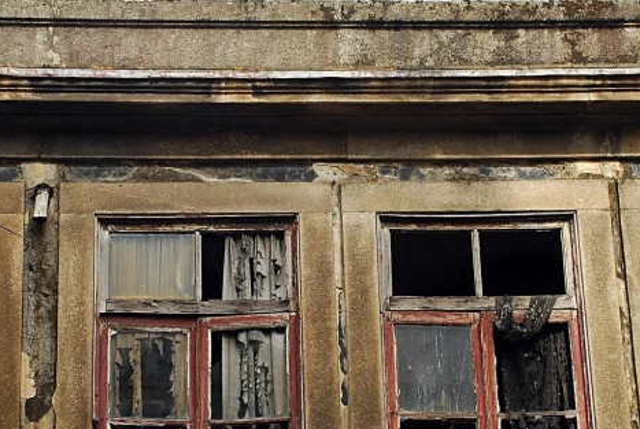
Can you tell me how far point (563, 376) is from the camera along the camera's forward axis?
6249mm

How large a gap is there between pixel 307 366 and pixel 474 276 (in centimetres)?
109

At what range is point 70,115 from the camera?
634 centimetres

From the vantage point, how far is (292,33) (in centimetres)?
669

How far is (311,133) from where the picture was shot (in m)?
6.53

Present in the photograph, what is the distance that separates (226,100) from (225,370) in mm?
1473

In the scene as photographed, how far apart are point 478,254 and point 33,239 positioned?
8.09 ft

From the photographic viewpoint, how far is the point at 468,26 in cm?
674

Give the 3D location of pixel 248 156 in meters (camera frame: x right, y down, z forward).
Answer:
(-0.40, -0.32, 6.45)

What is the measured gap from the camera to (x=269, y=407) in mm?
6142

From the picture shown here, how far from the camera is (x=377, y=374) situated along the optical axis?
6.12 m

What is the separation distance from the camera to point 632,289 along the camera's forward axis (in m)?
6.30

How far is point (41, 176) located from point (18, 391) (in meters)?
1.21

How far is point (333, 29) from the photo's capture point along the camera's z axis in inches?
264

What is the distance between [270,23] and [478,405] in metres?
2.47

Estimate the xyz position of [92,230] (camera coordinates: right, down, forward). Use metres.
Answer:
(-1.24, 0.09, 6.27)

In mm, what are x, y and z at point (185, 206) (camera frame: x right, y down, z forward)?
(-744, -45, 6359)

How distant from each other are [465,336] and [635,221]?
45.6 inches
